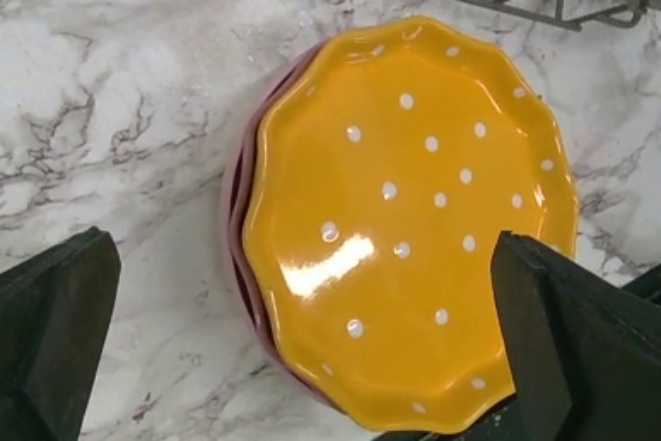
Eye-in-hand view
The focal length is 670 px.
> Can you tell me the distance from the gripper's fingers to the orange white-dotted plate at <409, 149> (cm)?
19.0 cm
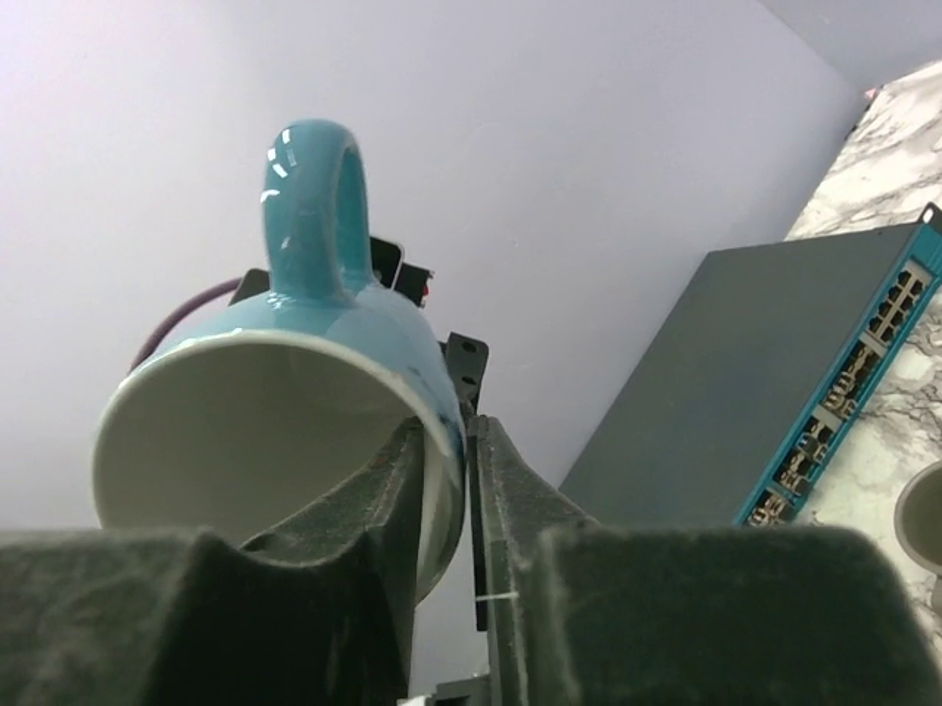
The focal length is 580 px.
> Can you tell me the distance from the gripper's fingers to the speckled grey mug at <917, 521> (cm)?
30.6 cm
